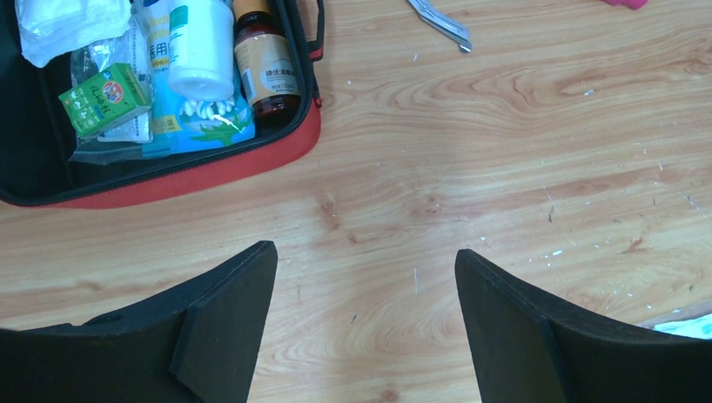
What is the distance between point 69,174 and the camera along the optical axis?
312 millimetres

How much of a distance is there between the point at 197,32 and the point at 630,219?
15.62 inches

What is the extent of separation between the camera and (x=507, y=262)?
0.33 m

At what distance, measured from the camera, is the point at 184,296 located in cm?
9.1

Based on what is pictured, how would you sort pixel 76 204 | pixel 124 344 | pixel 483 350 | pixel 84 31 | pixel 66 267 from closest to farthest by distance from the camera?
pixel 124 344 < pixel 483 350 < pixel 76 204 < pixel 84 31 < pixel 66 267

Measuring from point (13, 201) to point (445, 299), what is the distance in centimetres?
32.1

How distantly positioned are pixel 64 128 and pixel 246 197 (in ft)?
0.52

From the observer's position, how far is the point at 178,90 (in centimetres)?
28.0

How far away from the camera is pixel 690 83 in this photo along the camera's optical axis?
0.34 m

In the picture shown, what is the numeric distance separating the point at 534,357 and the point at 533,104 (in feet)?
1.03

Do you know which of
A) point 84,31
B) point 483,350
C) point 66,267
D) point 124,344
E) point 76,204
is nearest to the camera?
point 124,344

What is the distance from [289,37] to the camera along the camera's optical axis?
25.2cm

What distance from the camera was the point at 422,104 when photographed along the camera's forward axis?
33.7 cm

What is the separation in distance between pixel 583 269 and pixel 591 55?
0.20 m

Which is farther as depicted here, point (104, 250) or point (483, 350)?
point (104, 250)

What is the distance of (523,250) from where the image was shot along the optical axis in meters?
0.33

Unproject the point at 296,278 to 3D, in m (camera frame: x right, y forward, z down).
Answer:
(-0.051, 0.327, 0.067)

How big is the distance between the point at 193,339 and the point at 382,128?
10.92 inches

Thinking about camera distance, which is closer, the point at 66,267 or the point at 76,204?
the point at 76,204

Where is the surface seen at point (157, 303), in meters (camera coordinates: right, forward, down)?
(-0.046, 0.088, 0.024)

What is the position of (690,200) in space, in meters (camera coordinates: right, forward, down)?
(0.313, 0.339, -0.001)

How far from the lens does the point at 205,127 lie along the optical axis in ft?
1.01

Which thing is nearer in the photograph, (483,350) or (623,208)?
(483,350)
